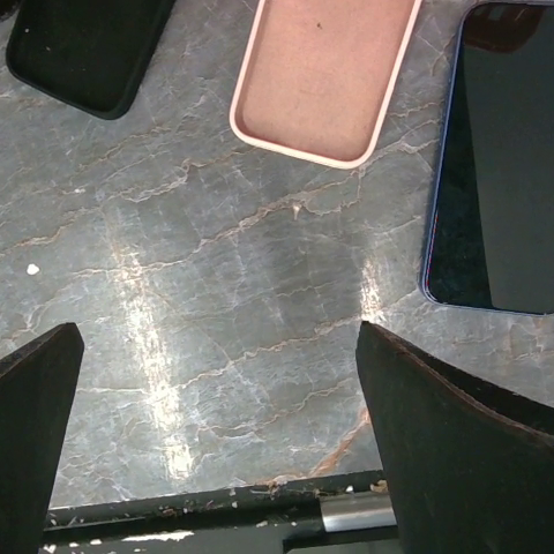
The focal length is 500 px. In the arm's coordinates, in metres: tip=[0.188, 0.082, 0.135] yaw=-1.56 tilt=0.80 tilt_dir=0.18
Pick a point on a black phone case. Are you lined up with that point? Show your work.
Black phone case: pixel (81, 40)
Spot straight below the gripper: (261, 287)
Gap right in the picture: about -0.097 m
Gap up in the picture: about 0.136 m
Picture right, in the arm's axes = (cos(yaw), sin(yaw)) = (cos(-1.56), sin(-1.56)) = (0.011, -1.000)
Picture up, in the arm's axes = (-sin(yaw), cos(yaw)) = (1.000, 0.011)
Move = gap right * picture right + gap up * picture up = -0.097 * (0.011, -1.000) + 0.136 * (1.000, 0.011) = (0.135, 0.098) m
Goal = tip + move = (0.188, 0.082) + (0.135, 0.098) = (0.323, 0.180) m
Length of the move = sqrt(0.135^2 + 0.098^2) = 0.167 m
Lined up (within 0.02 m)? 0.167 >= 0.02, so no
